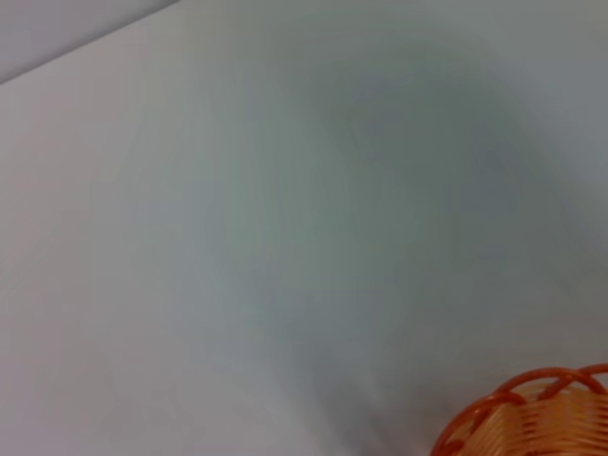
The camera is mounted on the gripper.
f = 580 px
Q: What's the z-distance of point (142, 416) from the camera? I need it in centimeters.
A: Point (142, 416) sits about 21.1cm away.
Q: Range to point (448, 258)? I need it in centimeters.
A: I'd estimate 24.4cm.
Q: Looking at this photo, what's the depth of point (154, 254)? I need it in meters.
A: Point (154, 254) sits about 0.237m away.
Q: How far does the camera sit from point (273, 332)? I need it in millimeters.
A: Approximately 227mm.
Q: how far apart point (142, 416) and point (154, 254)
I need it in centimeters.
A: The distance is about 6.3cm.
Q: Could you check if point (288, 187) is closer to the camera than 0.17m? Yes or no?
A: No.
